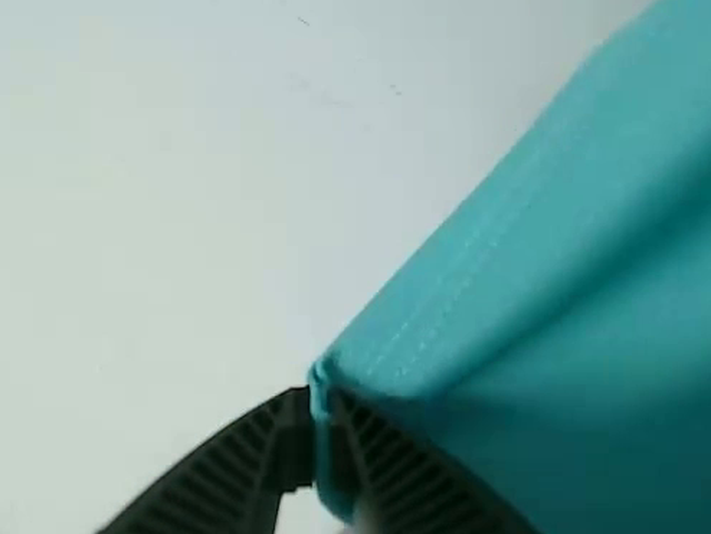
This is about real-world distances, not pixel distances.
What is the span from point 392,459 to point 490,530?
21mm

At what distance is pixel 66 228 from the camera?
12.56 inches

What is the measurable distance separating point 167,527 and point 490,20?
27.7 centimetres

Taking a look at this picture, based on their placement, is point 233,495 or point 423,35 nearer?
point 233,495

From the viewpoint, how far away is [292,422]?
117mm

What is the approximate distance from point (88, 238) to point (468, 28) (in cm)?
20.9

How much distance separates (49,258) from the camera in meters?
0.325

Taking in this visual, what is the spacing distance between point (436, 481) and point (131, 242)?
26.4 cm

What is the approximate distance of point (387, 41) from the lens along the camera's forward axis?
303 millimetres

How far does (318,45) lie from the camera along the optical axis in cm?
29.9

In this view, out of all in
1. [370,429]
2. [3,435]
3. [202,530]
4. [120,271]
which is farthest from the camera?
[3,435]

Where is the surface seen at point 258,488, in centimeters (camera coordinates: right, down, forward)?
(-1.5, 3.4, 9.9)

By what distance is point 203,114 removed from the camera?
12.06 inches

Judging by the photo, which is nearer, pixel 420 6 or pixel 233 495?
pixel 233 495

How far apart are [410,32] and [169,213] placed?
146mm

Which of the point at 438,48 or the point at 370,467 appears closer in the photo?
the point at 370,467

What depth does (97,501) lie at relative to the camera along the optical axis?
413 millimetres

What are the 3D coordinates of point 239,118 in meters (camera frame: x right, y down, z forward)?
(-0.055, -0.070, 0.310)

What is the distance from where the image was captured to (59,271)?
32.9 centimetres

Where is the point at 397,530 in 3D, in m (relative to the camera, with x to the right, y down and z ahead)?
(0.006, 0.037, 0.090)

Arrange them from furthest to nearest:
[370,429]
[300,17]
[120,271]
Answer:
[120,271], [300,17], [370,429]

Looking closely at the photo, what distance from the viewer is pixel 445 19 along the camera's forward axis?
303 mm

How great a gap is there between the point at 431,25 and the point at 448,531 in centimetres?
26.0
